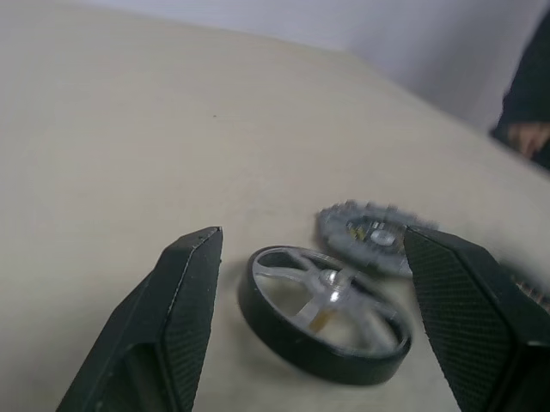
What's the range from the camera to point (459, 376) in centimeters? Tell me briefly. Answer: The depth of point (459, 376) is 7.3 centimeters.
Which of point (271, 231) and point (378, 295) is at the front, depth-wise? Tell me briefly. Answer: Of point (271, 231) and point (378, 295), the lower depth value goes to point (378, 295).
Depth check: is point (313, 302) in front of point (198, 378) from the camera's point of view? True or false? Answer: false
What is the depth value of point (473, 315) in centimeters? Tell me briefly. Answer: Looking through the camera, point (473, 315) is about 6.7 centimeters away.
